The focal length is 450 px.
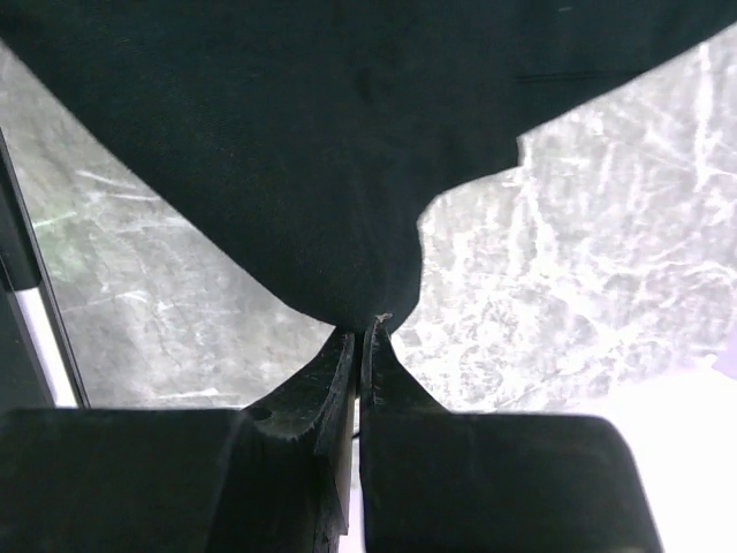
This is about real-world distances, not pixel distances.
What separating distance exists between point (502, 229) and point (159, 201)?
0.751 ft

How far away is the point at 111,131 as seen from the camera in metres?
0.201

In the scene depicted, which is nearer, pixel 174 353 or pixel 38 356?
pixel 38 356

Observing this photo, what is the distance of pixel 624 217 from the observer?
0.389 meters

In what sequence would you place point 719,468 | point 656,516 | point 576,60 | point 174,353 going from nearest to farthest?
point 174,353 → point 576,60 → point 656,516 → point 719,468

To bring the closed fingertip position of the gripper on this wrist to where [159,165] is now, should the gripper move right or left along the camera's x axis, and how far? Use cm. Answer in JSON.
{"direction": "left", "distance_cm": 9.7}

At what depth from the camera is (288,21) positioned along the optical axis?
0.209 m

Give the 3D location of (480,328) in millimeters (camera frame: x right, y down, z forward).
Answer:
(85, 45, 372)

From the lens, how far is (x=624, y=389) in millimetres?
527

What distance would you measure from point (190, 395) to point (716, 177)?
488 millimetres

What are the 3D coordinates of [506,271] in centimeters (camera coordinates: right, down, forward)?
(10.1, -0.2, 35.5)

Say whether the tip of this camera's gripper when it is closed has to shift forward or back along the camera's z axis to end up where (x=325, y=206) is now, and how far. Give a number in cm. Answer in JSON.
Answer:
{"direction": "forward", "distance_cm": 9.5}

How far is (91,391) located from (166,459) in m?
0.273

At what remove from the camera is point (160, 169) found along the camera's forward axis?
0.214 meters

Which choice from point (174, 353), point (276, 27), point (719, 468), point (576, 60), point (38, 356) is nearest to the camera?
point (276, 27)

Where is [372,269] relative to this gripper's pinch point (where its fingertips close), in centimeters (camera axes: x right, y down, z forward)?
(0.2, -2.1, 11.3)

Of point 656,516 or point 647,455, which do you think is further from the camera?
point 647,455

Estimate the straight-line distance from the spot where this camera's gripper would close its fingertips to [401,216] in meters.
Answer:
0.139

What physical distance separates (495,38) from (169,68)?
17.6 cm

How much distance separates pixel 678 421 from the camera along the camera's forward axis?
52.3 centimetres

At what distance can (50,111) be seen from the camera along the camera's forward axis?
194 millimetres

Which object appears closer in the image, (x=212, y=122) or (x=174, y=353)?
(x=212, y=122)

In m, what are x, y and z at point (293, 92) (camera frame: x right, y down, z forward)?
(-0.042, -0.091, 0.226)

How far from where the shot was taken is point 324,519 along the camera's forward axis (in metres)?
0.067

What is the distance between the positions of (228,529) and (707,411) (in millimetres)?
666

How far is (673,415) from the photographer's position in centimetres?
53.0

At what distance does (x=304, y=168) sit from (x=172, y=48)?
7.9cm
